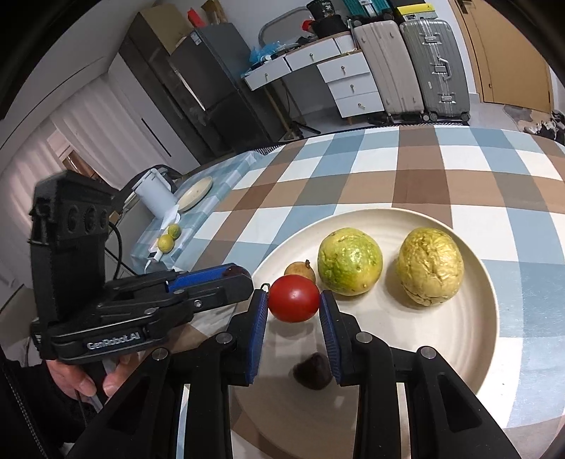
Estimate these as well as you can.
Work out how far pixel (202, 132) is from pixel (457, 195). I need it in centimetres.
290.4 cm

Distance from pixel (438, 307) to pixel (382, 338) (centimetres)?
4.7 cm

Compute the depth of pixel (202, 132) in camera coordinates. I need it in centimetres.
234.8 cm

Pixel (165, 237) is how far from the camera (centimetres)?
61.6 cm

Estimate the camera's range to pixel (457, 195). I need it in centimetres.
17.8 cm

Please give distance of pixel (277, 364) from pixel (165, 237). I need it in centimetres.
62.1 cm

